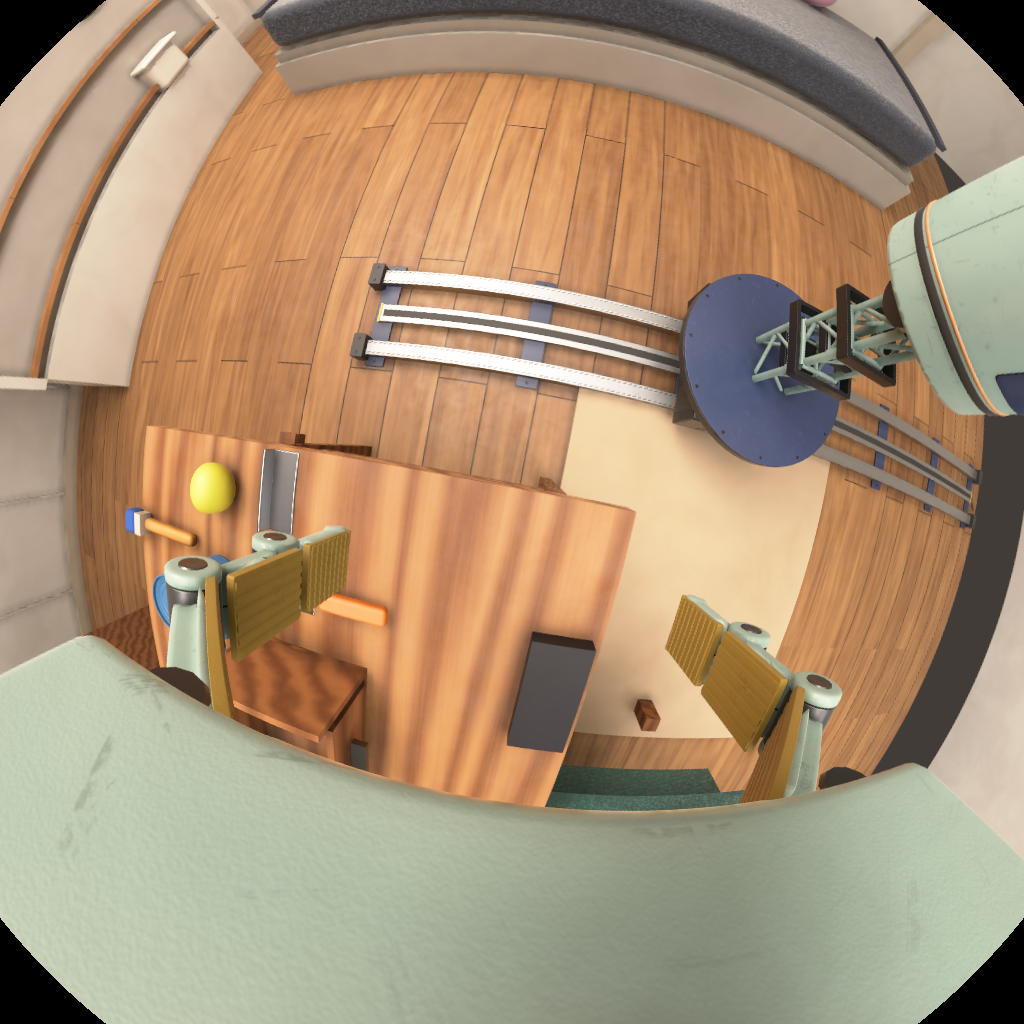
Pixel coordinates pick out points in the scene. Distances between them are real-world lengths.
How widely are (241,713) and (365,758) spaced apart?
0.161 m

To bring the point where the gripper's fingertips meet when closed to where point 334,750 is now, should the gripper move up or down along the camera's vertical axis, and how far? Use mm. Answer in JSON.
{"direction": "down", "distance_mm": 173}

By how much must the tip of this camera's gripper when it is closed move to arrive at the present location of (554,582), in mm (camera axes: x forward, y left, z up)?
(159, -38, -23)

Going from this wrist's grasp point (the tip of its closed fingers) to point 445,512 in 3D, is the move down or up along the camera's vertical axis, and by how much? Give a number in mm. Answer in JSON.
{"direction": "up", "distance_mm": 41}

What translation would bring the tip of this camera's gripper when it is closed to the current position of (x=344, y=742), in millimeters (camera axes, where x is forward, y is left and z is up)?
(114, 161, -179)

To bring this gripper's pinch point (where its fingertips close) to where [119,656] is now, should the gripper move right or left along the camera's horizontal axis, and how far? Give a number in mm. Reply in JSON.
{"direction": "left", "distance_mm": 44}

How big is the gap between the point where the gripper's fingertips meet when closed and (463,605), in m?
0.178

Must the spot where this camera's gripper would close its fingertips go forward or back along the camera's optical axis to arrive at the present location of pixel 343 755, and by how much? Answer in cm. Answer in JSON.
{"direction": "forward", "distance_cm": 11.2}

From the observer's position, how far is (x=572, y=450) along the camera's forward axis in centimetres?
104.7

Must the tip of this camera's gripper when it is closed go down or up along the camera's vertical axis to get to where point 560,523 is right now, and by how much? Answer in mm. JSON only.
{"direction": "up", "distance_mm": 32}

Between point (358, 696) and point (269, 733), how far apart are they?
0.194 metres

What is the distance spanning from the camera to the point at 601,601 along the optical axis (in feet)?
1.168

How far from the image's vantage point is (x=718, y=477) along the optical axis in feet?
3.412

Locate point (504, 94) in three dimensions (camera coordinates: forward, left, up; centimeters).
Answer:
(87.1, 2.8, 155.4)

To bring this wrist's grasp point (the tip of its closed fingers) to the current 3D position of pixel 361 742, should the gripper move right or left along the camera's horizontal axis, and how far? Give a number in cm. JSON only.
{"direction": "left", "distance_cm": 14.8}

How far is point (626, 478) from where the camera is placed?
1.052 metres

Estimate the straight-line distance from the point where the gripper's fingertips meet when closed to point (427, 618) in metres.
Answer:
0.198

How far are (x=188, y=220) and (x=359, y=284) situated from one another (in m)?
1.119

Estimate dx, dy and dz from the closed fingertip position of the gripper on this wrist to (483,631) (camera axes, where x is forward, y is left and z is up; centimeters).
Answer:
(16.9, 2.8, -7.2)

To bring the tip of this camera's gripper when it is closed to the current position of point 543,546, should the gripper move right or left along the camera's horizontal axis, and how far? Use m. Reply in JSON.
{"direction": "right", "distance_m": 0.028}
